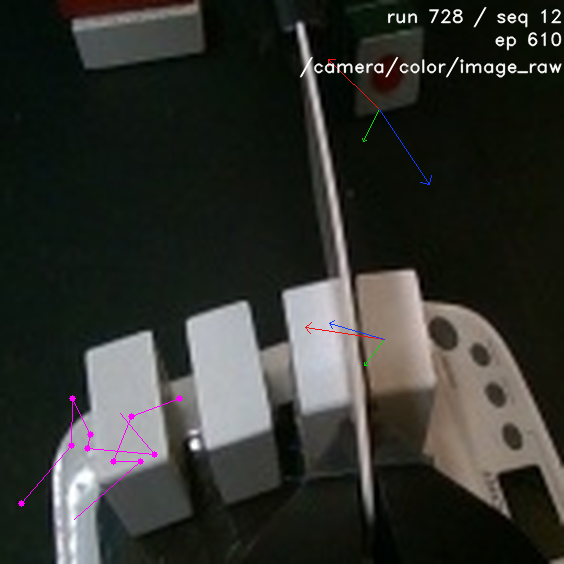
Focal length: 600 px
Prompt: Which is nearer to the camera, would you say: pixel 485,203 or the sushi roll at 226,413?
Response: the sushi roll at 226,413

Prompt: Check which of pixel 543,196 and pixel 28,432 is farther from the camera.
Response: pixel 543,196

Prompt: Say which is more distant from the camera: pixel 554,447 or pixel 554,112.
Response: pixel 554,112

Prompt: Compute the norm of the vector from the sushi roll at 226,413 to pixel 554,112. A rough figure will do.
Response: 0.24 metres

